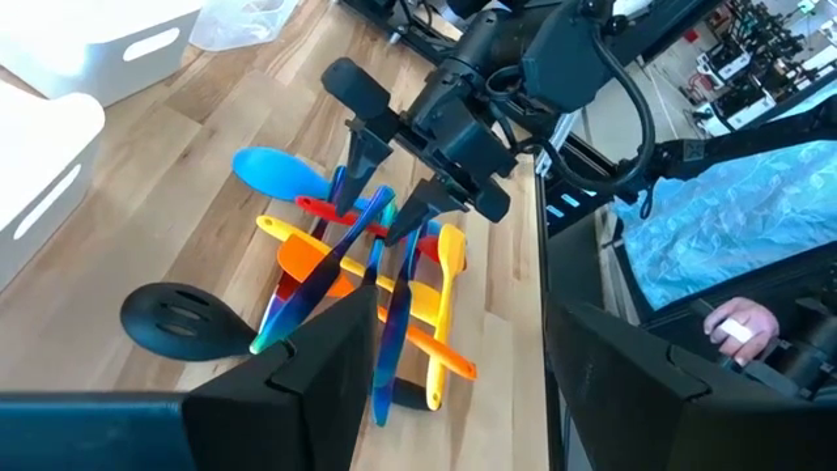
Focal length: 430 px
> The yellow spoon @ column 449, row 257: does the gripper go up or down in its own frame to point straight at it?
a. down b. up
a
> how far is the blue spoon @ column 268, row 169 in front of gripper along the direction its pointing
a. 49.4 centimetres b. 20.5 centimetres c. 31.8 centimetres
c
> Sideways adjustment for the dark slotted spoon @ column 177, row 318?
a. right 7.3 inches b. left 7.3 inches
b
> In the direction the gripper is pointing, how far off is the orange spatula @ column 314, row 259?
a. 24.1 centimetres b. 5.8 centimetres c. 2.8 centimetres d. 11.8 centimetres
a
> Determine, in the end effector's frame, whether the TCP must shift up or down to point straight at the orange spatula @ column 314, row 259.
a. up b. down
b
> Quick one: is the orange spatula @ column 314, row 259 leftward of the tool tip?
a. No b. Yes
b
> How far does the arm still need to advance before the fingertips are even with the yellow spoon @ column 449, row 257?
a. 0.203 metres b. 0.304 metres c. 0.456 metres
b
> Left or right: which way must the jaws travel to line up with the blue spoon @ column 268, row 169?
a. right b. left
b
